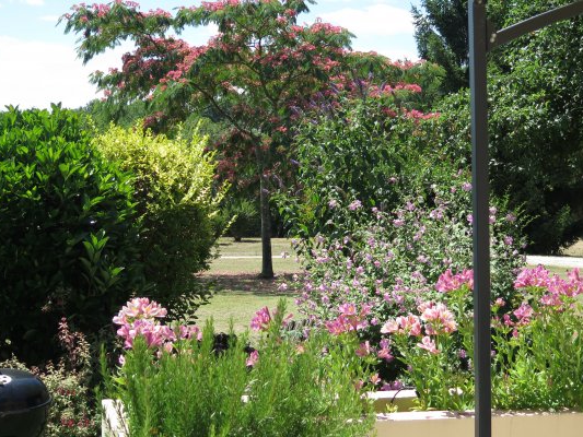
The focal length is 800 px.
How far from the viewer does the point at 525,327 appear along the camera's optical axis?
14.2ft

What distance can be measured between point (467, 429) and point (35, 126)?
3.66 meters

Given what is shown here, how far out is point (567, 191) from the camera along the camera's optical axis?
830 inches

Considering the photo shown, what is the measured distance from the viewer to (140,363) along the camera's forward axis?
282 cm

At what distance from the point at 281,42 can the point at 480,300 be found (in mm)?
12797

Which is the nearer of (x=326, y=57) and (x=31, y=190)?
(x=31, y=190)

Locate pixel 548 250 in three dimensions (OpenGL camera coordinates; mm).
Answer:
(6677, -838, -20619)

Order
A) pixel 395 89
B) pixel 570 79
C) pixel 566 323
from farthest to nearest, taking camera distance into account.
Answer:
pixel 395 89 → pixel 570 79 → pixel 566 323

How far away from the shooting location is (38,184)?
17.2ft

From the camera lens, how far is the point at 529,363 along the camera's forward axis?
13.5ft

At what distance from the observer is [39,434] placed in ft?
11.6

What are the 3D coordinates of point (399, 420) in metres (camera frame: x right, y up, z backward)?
(0.50, -0.93, -3.67)

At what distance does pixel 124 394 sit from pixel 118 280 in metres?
2.41

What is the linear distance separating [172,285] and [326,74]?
9.16m

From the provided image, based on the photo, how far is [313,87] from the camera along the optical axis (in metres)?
15.3

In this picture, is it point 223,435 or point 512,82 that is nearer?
point 223,435

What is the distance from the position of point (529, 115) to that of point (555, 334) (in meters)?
4.61

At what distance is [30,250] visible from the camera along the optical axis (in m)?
5.24

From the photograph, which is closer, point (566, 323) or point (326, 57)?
point (566, 323)

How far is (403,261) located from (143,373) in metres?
2.92

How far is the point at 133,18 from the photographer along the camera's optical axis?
15.7 metres

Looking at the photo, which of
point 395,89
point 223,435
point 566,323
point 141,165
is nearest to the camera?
point 223,435

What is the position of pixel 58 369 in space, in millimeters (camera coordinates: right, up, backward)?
(-1477, -961, -5113)
